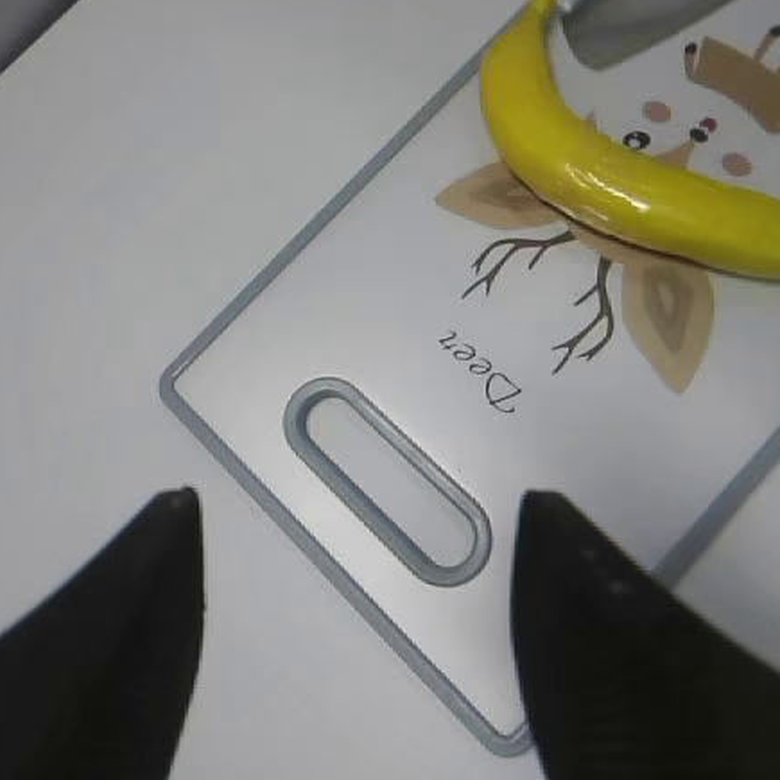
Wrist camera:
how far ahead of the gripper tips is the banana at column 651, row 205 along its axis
25.6 centimeters
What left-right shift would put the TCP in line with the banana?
right by 12.4 centimeters
